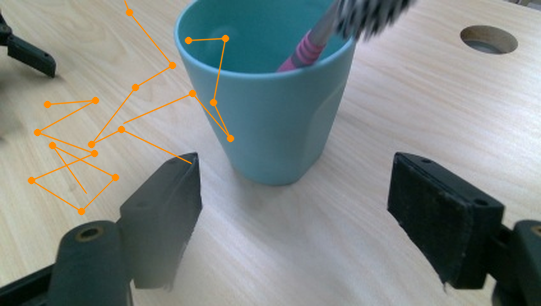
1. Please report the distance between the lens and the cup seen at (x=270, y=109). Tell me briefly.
4.7 inches or so.
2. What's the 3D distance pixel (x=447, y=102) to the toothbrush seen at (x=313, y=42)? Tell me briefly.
approx 7.3 inches
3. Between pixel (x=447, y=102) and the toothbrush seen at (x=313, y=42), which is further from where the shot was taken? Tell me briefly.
It's pixel (x=447, y=102).
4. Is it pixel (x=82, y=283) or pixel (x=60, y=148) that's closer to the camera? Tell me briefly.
Pixel (x=82, y=283).
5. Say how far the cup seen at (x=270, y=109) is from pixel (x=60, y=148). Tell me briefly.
roughly 7.9 inches
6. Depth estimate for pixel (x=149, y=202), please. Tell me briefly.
2.6 inches.
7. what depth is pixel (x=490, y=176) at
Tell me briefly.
7.3 inches from the camera.
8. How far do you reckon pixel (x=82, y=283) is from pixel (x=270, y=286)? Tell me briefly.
roughly 4.8 inches
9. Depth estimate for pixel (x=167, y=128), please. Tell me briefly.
9.0 inches or so.
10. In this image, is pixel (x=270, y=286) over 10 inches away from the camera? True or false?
false
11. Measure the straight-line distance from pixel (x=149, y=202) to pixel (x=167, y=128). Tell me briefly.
6.9 inches or so.
